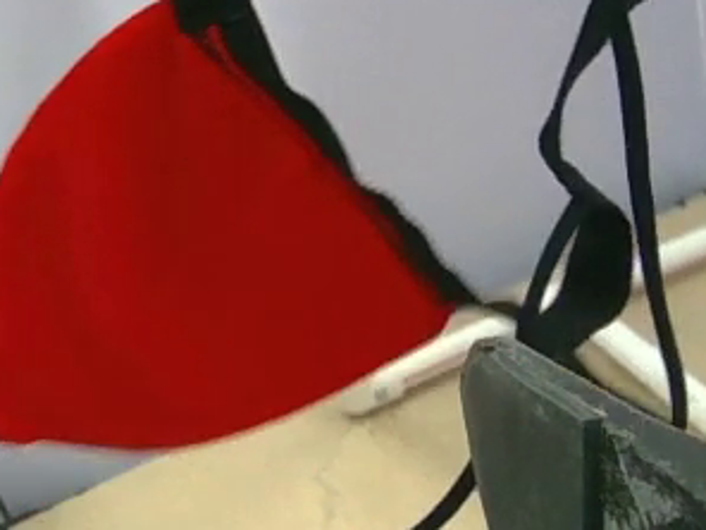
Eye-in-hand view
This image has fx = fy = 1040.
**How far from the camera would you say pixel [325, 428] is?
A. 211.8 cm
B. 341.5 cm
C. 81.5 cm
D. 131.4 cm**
C

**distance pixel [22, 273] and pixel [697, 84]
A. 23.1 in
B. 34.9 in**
B

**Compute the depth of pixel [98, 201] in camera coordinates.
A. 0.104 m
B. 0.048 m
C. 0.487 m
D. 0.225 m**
D

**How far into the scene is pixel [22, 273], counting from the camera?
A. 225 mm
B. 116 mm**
A

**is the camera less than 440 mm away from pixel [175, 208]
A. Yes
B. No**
A

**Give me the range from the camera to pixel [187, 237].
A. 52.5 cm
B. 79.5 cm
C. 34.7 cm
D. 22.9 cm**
D

